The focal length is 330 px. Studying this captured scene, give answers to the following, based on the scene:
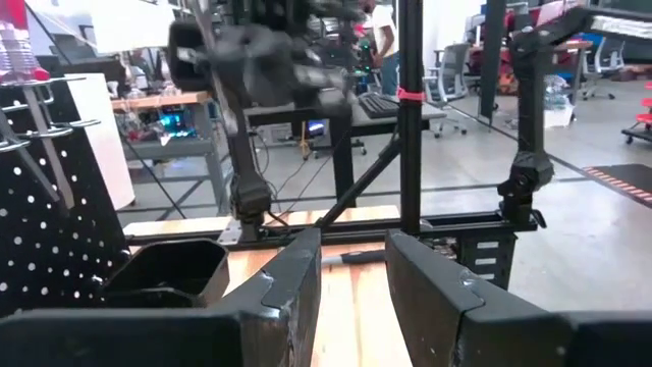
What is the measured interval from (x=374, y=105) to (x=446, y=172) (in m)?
2.074

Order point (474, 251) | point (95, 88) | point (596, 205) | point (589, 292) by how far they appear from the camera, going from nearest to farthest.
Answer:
point (95, 88) < point (474, 251) < point (589, 292) < point (596, 205)

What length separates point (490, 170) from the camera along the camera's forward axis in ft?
10.460

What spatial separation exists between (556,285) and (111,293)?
6.317 ft

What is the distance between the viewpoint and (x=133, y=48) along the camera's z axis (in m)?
1.973

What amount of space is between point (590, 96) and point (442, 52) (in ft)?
9.066

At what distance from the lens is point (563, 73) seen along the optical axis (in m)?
4.728

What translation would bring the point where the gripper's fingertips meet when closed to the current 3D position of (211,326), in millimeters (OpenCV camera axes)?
(-22, -5, -76)

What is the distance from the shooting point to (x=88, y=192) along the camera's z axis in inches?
13.71

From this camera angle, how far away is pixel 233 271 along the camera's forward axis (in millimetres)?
717

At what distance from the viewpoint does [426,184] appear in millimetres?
3008

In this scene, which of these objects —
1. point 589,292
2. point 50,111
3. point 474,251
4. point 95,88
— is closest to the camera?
point 50,111

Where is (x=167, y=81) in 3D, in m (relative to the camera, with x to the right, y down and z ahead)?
(-1.112, -0.734, 2.267)

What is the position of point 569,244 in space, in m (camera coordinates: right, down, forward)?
(1.435, 0.337, 1.944)

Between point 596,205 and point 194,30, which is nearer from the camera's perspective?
point 194,30

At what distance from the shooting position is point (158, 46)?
6.562 ft

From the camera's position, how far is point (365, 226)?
799mm

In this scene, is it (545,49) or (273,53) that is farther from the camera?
(545,49)

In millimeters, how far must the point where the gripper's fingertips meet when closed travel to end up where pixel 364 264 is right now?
604

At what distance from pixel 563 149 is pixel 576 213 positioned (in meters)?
1.501

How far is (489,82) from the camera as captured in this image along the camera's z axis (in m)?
4.704

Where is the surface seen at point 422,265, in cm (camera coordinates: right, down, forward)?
(2.2, 1.8, 7.8)

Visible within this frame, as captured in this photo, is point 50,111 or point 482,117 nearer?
point 50,111

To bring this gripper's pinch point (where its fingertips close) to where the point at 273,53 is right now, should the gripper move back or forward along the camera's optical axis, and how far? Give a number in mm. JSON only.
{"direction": "forward", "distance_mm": 184}

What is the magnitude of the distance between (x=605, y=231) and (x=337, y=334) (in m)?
2.276

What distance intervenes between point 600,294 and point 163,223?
191.3 cm

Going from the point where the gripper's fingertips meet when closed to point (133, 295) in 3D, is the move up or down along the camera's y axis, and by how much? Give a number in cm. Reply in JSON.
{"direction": "down", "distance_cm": 9.1}
